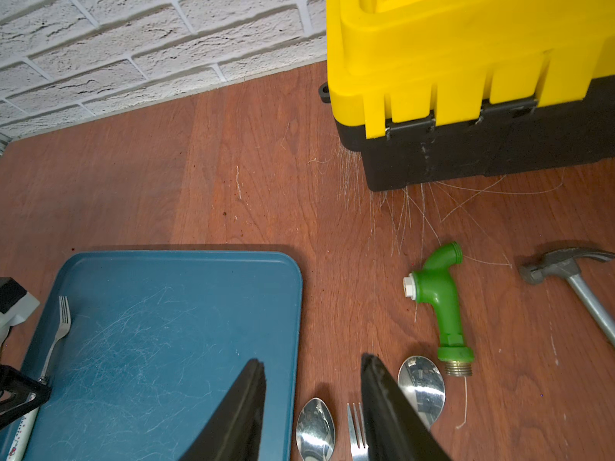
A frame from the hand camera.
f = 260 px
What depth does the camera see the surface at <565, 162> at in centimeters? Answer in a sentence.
That's 23.0 centimeters.
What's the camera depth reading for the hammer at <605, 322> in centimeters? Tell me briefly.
About 18.9 centimeters from the camera.
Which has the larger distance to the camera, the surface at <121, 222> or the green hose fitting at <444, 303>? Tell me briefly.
Probably the surface at <121, 222>.
